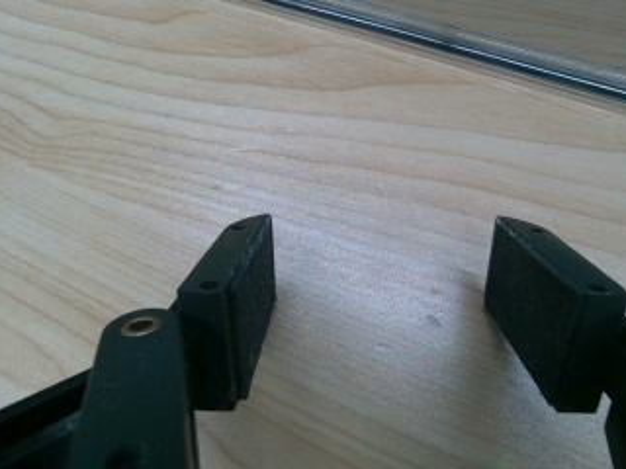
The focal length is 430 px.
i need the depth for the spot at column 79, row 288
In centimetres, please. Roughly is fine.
Approx. 11 centimetres.
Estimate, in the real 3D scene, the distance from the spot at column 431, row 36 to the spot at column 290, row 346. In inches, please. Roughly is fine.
Approx. 5 inches.
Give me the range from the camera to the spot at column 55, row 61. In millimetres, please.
Approx. 159 millimetres.
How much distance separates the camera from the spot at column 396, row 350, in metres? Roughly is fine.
Approx. 0.10 metres.
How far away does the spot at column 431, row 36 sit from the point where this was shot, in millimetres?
Approx. 155 millimetres.
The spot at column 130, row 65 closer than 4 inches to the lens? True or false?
False.
